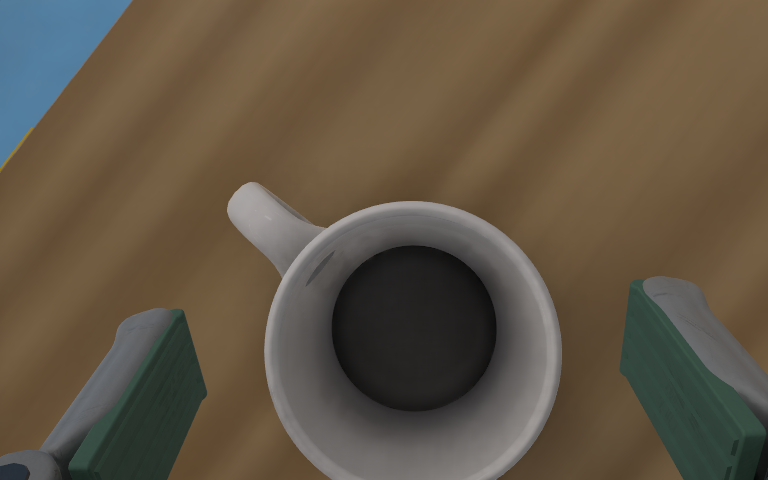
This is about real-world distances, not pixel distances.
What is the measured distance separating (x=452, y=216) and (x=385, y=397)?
0.11m

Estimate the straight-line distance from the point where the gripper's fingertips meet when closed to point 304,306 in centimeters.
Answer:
6.0

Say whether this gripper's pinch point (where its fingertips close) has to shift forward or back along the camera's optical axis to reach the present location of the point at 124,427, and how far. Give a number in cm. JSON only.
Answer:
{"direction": "back", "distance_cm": 3.2}

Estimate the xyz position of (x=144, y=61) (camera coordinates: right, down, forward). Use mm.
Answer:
(-109, -81, 269)

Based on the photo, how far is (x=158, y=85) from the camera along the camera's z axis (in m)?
0.27

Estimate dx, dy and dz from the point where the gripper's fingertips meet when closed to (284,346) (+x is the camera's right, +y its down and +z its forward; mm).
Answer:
(-33, 8, 32)

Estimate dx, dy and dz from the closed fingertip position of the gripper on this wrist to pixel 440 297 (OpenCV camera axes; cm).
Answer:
(1.8, 0.2, 11.1)

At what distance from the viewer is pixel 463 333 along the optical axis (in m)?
0.24

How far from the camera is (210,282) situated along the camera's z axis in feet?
0.85

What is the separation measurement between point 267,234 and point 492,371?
0.355 ft

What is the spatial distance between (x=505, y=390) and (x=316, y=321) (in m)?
0.07

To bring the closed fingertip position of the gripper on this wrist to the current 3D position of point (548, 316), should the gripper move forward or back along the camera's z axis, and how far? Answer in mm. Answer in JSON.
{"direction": "forward", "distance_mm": 21}

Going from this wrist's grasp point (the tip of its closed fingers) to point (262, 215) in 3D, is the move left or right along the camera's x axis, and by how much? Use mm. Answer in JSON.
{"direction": "left", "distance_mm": 41}

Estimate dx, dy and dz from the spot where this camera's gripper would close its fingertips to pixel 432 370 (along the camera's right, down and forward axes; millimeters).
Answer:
(15, 32, 109)

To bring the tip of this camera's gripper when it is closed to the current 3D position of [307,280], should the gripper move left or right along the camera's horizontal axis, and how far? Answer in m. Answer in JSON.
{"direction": "left", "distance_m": 0.027}

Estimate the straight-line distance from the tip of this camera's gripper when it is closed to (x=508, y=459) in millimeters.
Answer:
48

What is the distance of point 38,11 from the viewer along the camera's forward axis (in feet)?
3.79

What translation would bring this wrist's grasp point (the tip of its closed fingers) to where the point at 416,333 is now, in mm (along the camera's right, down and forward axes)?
(8, 17, 111)

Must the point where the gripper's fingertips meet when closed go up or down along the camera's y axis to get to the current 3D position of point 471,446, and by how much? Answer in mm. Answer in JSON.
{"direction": "down", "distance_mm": 40}

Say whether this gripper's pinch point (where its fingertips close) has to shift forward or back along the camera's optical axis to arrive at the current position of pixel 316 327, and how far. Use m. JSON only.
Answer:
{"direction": "forward", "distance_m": 0.079}
